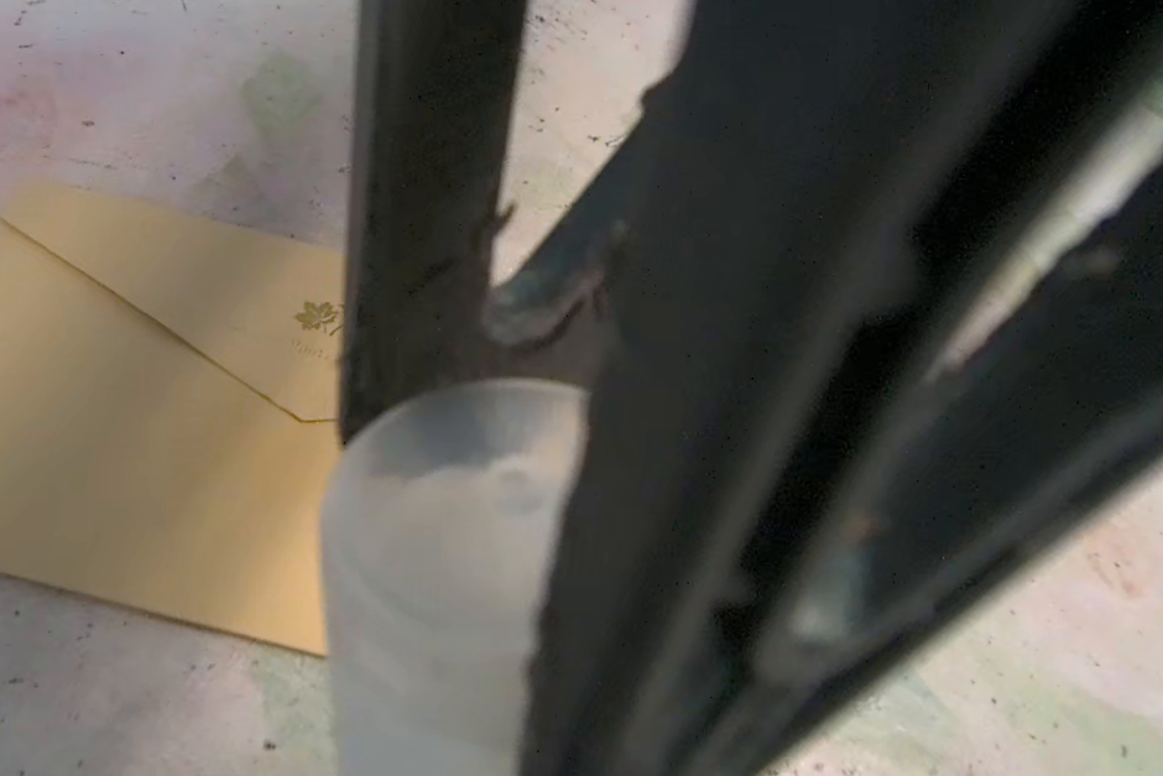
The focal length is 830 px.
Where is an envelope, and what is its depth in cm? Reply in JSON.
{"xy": [89, 435], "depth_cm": 21.4}
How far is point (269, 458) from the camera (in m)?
0.214
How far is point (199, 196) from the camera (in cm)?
26.8
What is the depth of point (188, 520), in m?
0.202
